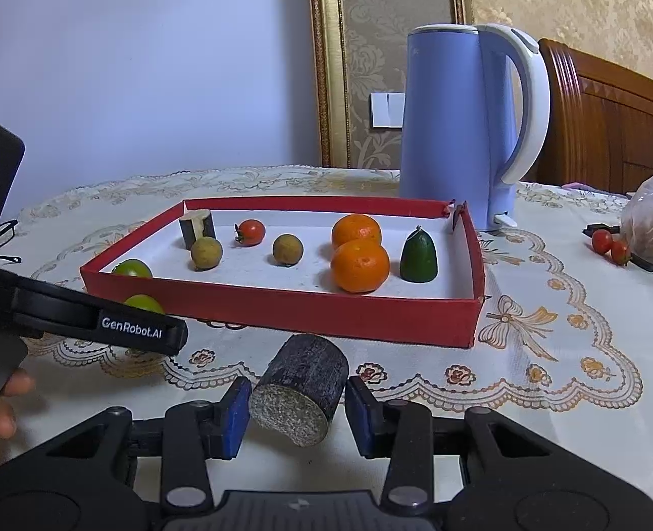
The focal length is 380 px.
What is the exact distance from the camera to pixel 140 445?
7.6 cm

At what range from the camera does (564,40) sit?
0.820 metres

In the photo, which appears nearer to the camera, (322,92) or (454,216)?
(454,216)

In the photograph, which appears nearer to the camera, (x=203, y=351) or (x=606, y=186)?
(x=203, y=351)

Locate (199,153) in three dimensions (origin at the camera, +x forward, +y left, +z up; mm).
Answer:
(1012, 357, 328)

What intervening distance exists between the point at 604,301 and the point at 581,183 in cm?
80.9

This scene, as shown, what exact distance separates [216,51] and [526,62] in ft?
2.865

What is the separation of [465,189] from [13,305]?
1.324 feet

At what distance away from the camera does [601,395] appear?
175 mm

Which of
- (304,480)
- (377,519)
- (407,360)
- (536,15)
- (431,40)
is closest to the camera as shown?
(377,519)

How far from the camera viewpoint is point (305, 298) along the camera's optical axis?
0.228 m

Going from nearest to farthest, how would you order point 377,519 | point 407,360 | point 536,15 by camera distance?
point 377,519 → point 407,360 → point 536,15

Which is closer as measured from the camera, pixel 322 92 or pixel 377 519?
pixel 377 519

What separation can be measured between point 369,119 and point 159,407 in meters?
0.865

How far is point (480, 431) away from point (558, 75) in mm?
1104

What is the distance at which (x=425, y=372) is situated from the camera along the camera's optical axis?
0.209 metres

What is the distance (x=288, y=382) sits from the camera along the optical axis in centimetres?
12.3

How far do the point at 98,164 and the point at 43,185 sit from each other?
0.833ft

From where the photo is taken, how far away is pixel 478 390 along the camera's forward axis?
0.193 metres

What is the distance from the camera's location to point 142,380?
0.681 ft

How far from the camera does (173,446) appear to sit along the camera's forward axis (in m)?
0.067

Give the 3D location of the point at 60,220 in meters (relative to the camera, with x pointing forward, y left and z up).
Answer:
(0.554, 0.473, 0.092)

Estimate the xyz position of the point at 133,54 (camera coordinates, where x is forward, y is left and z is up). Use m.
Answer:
(0.875, 0.543, 0.633)
